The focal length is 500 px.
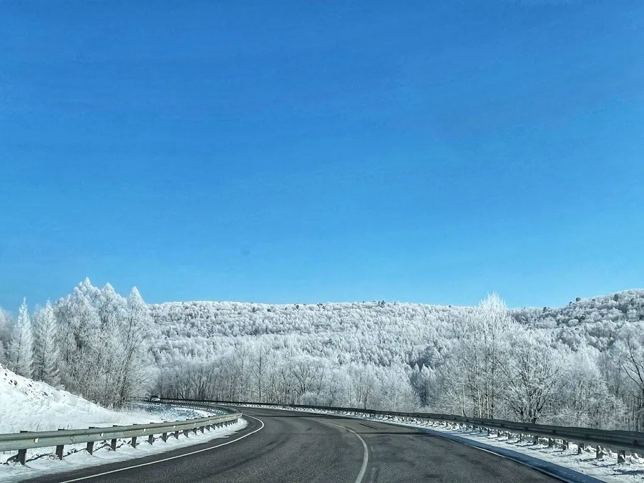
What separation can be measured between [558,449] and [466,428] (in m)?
14.2

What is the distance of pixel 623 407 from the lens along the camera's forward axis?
245 feet

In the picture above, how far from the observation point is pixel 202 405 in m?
66.6

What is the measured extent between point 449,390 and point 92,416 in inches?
1860

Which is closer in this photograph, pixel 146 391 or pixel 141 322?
pixel 141 322

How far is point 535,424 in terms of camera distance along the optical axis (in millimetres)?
22453

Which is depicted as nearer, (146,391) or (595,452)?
(595,452)

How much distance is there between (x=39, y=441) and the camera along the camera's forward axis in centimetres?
1151

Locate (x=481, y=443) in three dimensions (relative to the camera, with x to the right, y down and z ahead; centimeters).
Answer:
(720, 914, 2269)

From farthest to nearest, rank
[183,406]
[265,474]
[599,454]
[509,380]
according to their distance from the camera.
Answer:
[183,406] → [509,380] → [599,454] → [265,474]

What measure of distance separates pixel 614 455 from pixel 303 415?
39.6 meters

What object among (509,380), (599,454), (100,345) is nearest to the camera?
(599,454)

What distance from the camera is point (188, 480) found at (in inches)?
392

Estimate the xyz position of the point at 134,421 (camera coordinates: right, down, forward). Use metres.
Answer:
(-12.13, 11.64, 32.56)

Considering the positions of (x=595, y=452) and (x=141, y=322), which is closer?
(x=595, y=452)

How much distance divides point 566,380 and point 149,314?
51.3 meters

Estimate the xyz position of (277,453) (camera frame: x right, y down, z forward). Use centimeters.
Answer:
(-141, 665, 1578)

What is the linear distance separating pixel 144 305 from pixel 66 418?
3406 centimetres

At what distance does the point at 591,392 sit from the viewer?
67.2 m

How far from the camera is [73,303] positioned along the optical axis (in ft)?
231

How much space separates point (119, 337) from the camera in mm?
61125

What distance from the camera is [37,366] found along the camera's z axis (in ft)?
198

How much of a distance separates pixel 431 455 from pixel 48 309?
6351 centimetres
